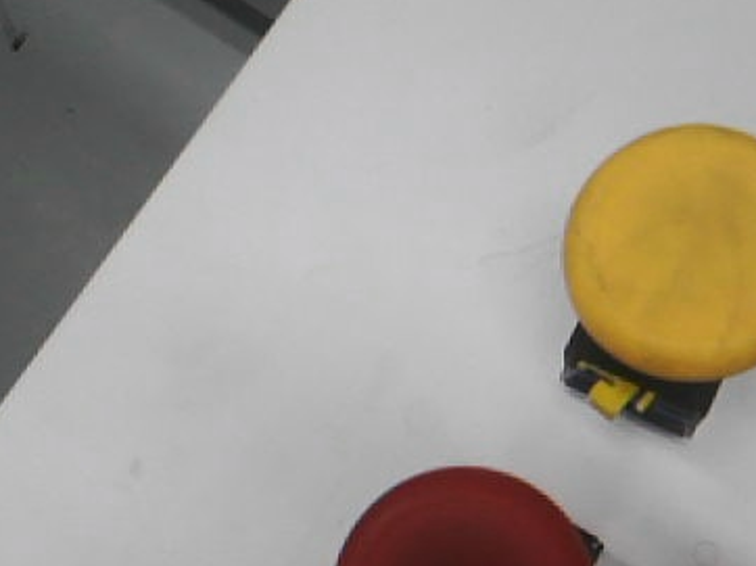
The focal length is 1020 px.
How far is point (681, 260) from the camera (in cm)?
14.9
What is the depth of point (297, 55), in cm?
24.1
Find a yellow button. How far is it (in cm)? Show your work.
Pixel: (696, 249)
Edge pixels: (695, 126), (695, 381)
Apparent size = 381 - 126 = 255 px
Actual size ≈ 3.8 cm
Depth = focal length * actual size / apparent size = 1020 * 3.8 / 255 = 15.2 cm
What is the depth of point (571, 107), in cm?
23.4
